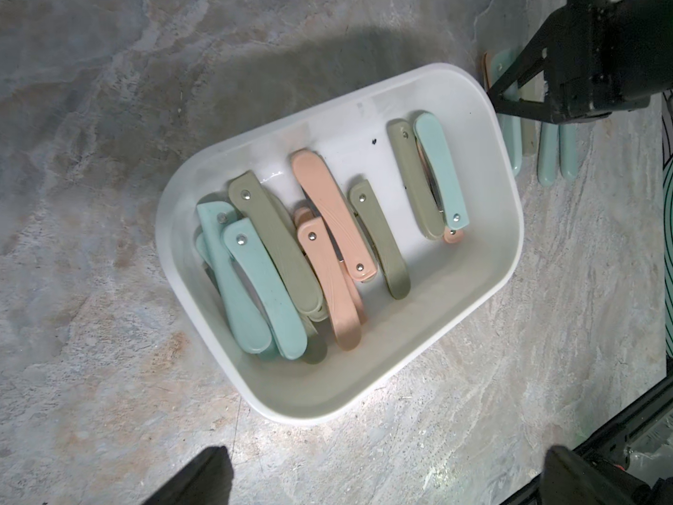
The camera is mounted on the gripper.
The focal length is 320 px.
Operator: Please check if the white storage box at (x=294, y=391)'s width goes beyond 0.087 m. (Y/N)
Robot: Y
Operator: What depth does the camera see the white storage box at (x=294, y=391) at? No need to be exact. Answer in a sentence.
Robot: The camera is separated from the white storage box at (x=294, y=391) by 0.22 m.
Operator: Please estimate the real-world length of the white storage box at (x=294, y=391), taking its longest visible dimension. No need to be exact. Answer in a sentence.
Robot: The longest visible dimension of the white storage box at (x=294, y=391) is 0.25 m.
